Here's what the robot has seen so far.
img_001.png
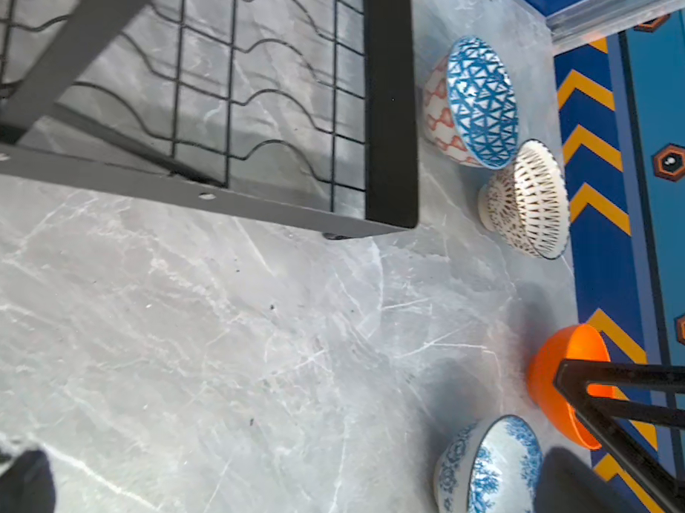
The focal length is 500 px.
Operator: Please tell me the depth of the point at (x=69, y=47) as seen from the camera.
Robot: Approximately 12.3cm.
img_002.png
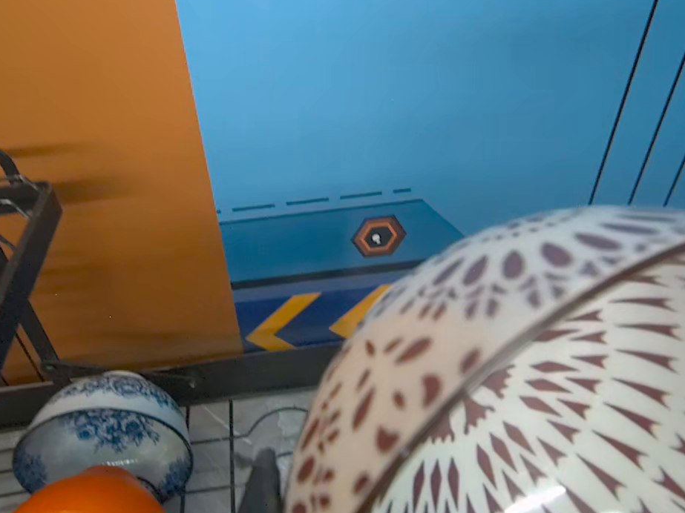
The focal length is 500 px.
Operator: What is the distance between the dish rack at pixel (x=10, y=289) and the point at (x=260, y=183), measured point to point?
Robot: Around 20.5cm.
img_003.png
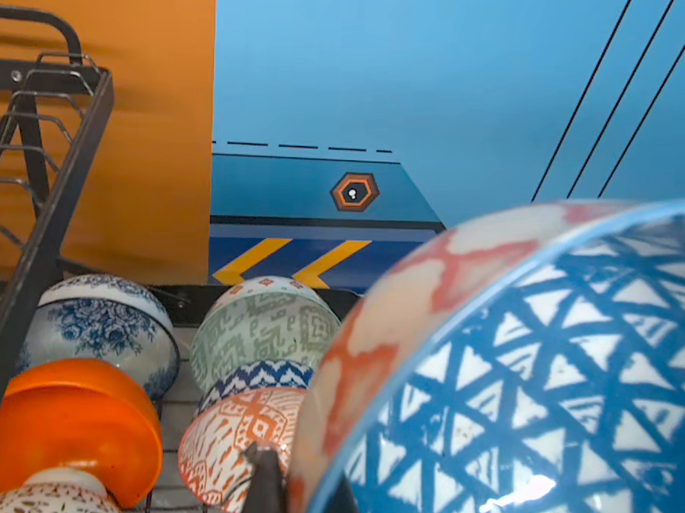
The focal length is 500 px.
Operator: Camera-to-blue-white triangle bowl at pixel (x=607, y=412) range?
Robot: Roughly 14.0cm.
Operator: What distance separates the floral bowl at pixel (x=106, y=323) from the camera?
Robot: It's 33.1cm away.
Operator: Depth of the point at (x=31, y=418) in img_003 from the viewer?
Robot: I'd estimate 29.4cm.
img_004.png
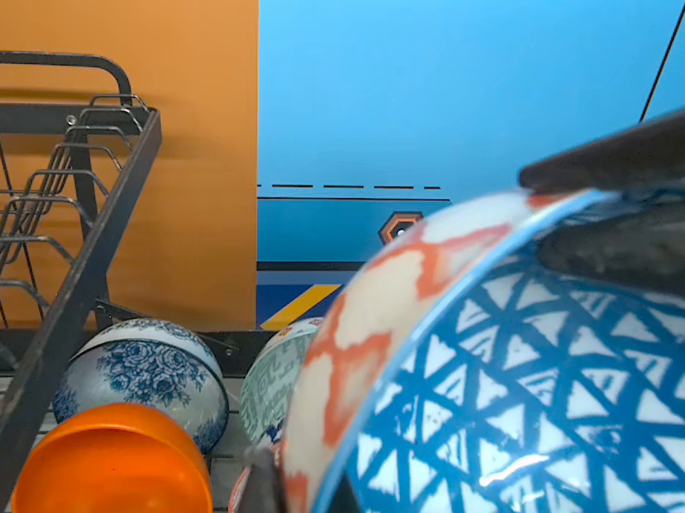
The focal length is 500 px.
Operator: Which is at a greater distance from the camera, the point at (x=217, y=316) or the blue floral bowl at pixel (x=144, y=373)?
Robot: I'd go with the point at (x=217, y=316).
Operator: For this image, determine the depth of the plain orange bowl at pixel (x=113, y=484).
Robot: Roughly 29.4cm.
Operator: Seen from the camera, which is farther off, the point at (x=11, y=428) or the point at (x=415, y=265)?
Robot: The point at (x=11, y=428) lies farther out.
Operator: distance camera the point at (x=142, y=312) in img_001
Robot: Estimated at 28.5cm.
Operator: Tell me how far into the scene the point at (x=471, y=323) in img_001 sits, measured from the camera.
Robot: It's about 51.6cm away.
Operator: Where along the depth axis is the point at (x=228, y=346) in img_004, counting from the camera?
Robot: Roughly 40.6cm from the viewpoint.
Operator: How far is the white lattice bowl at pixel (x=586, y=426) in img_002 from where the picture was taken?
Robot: It's about 13.9cm away.
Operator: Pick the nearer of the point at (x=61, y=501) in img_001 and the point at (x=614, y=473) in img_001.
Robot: The point at (x=61, y=501) in img_001 is closer to the camera.
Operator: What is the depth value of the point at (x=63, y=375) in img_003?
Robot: I'd say 28.4cm.
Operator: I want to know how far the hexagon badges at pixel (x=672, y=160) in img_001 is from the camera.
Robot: Approximately 67.5cm.
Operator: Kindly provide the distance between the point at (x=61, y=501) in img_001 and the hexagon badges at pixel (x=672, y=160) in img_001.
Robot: I'd say 74.2cm.
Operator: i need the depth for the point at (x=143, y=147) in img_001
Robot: 28.8cm.
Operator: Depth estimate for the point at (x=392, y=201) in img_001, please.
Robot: Maybe 36.5cm.
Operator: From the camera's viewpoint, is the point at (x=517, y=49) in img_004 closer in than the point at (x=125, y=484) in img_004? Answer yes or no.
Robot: no
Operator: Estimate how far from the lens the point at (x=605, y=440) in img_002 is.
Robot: 13.7cm, roughly.
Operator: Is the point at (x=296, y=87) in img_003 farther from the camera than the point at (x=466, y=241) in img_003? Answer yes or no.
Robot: yes
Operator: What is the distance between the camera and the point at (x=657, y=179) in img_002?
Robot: Estimated at 45.1cm.
